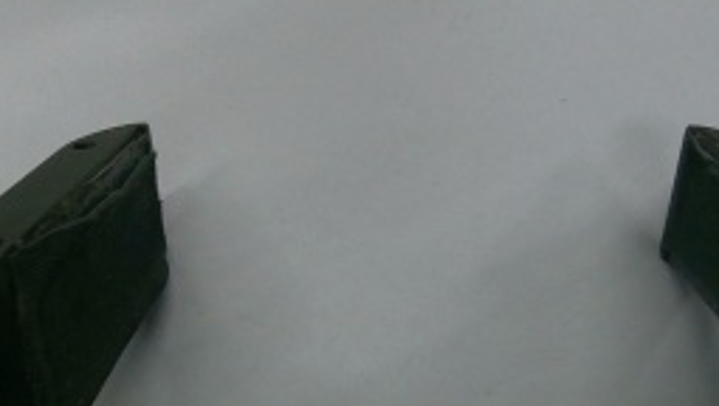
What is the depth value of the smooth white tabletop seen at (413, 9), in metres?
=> 0.120 m
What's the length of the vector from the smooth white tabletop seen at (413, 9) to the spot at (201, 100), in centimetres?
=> 4.5 cm
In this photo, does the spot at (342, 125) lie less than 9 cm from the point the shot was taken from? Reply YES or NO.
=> NO
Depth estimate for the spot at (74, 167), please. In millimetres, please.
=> 76 mm
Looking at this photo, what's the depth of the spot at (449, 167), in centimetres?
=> 10.7 cm
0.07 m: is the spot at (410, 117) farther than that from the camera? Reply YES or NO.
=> YES
